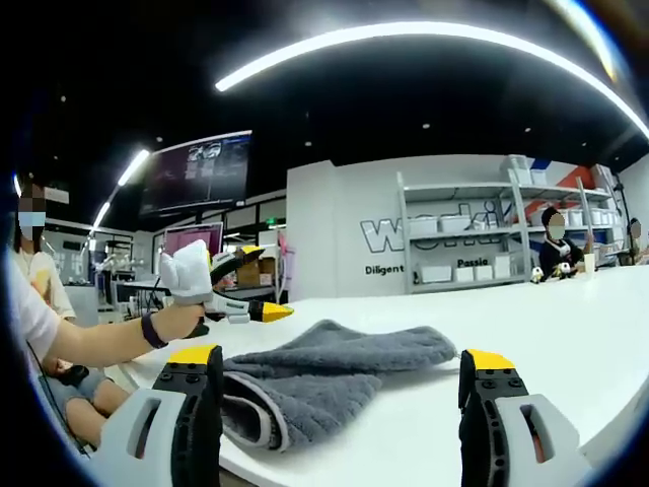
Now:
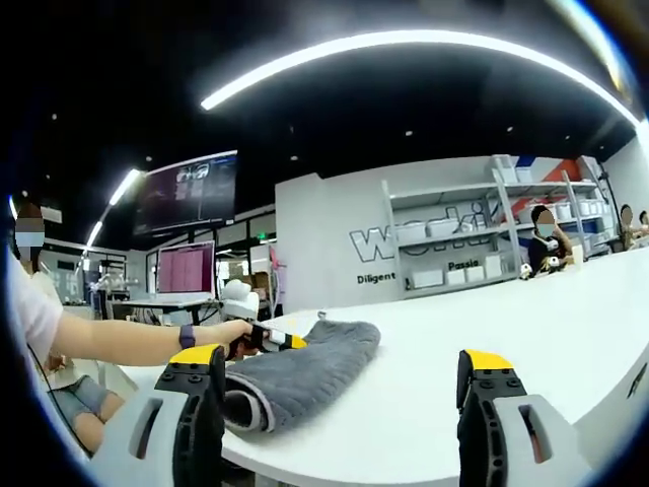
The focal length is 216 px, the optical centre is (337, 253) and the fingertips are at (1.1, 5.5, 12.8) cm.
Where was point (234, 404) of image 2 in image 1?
[240, 412]
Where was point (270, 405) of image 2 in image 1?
[283, 419]
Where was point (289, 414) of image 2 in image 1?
[305, 429]
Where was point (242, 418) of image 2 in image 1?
[248, 430]
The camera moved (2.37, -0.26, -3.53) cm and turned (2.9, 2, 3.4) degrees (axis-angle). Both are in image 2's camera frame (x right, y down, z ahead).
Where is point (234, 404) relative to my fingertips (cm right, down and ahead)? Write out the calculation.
In image 1: (240, 412)
Lens distortion: noticeable, but triangulation still works here
Without the rotation = (240, 412) rotated by (-2.9, -2, -3.4) degrees = (237, 438)
Disparity in y = 438 - 404 = 34 px
Pixels from centre = 438 - 253 = 185 px
Depth = (focal length * move down - pixels from centre * move ahead) / disparity = (216 * (-0.26) - 185 * (-3.53)) / 34 = (-56.16 - (-653.05)) / 34 = 596.89 / 34 = 17.6 cm
Right of the camera ~ -11.5 cm
Down from the camera ~ 16.8 cm
From the fingertips = (right, down, depth) - fingertips = (-11.5, 16.8, 17.6) - (1.1, 5.5, 12.8) = (-12.6, 11.3, 4.8) cm
Between the fingers? no
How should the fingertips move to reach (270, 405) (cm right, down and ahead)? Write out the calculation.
In image 1: (283, 419)
Lens distortion: too large to triangulate
Estimated depth ~ 15.3 cm
Right of the camera ~ -6.1 cm
Down from the camera ~ 13.7 cm
From the fingertips = (right, down, depth) - fingertips = (-6.1, 13.7, 15.3) - (1.1, 5.5, 12.8) = (-7.2, 8.2, 2.5) cm
Between the fingers? no
